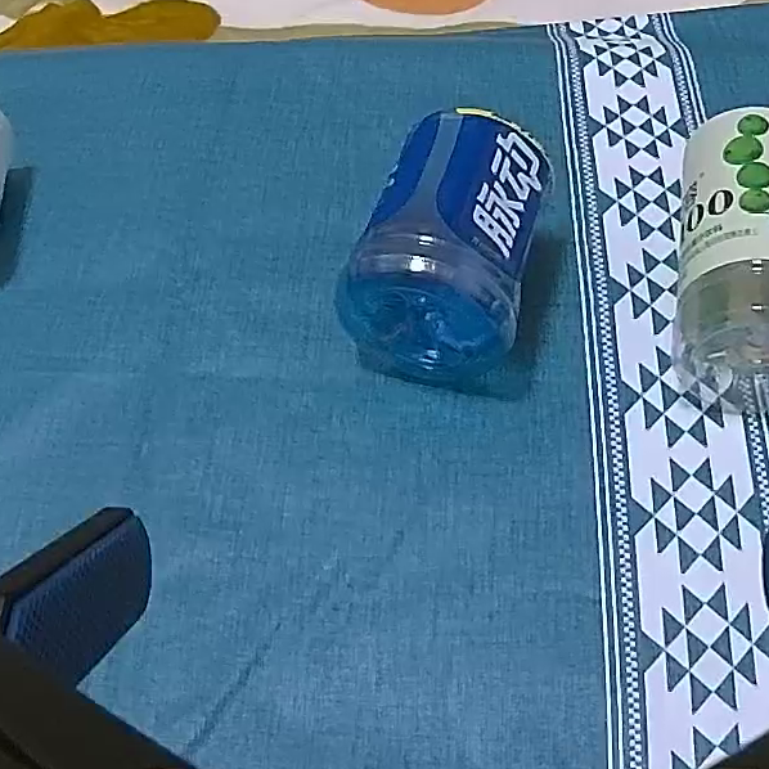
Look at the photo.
To avoid crossing, the arm entering from the image's right edge should take which object, the green-label cup at pixel [756, 243] or the blue cup at pixel [454, 259]? the green-label cup
Would a robot that believes the green-label cup at pixel [756, 243] is further left than the blue cup at pixel [454, 259] in this view be mistaken? yes
